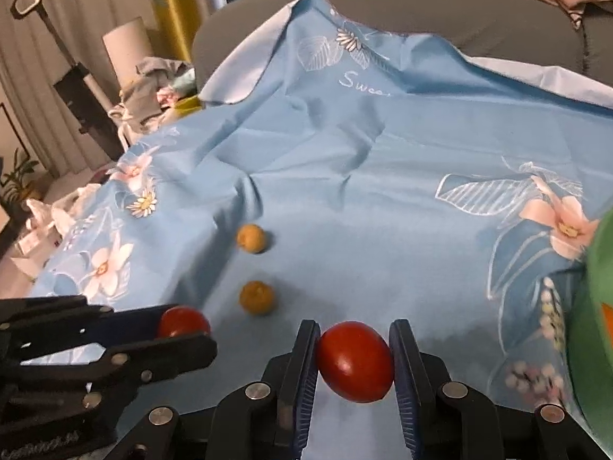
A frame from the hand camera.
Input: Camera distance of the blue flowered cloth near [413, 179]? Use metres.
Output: 0.285
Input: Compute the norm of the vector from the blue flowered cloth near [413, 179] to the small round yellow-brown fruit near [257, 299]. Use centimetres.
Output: 16.8
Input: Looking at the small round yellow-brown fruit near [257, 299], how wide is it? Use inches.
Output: 1.1
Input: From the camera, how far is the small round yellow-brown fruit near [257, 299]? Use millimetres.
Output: 233
